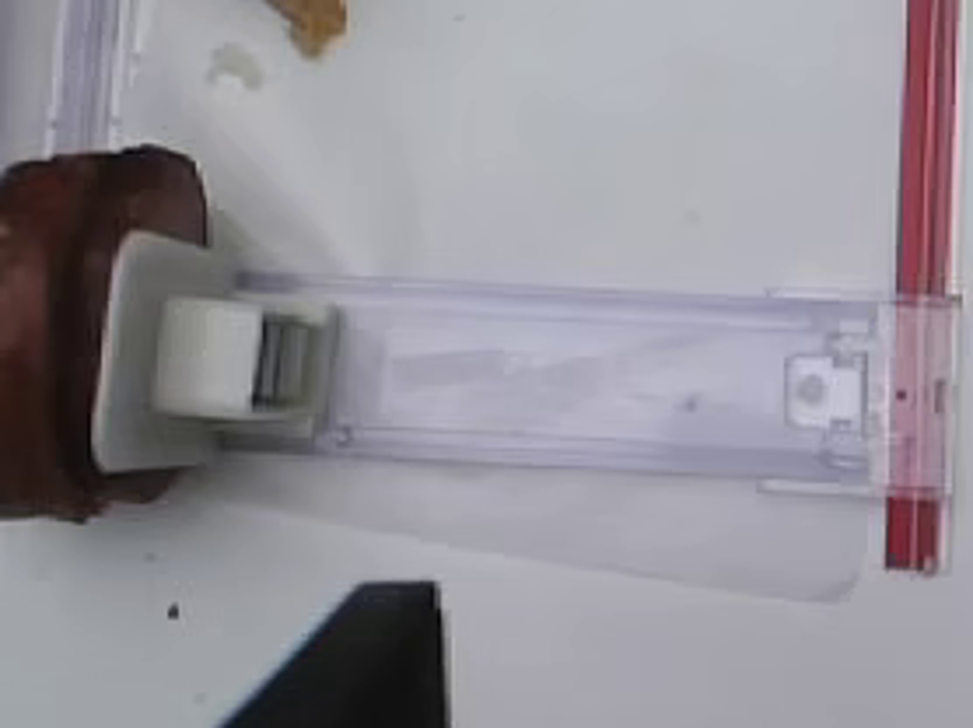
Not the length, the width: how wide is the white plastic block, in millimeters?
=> 15 millimetres
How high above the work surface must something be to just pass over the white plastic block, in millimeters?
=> 49 millimetres
